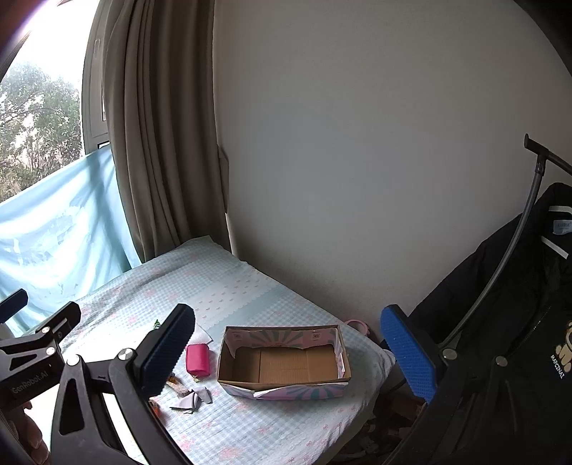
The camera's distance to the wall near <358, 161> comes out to 56.8 cm.
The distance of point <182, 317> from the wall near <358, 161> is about 59.8 cm.
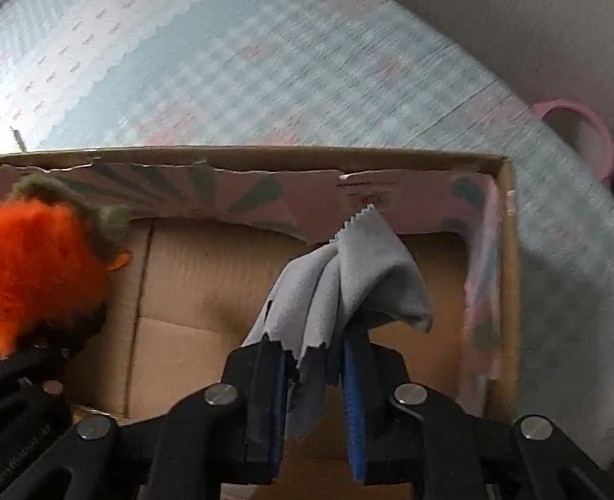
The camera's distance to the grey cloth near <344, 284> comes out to 10.8 cm.
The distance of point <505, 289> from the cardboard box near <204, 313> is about 18.7 cm.
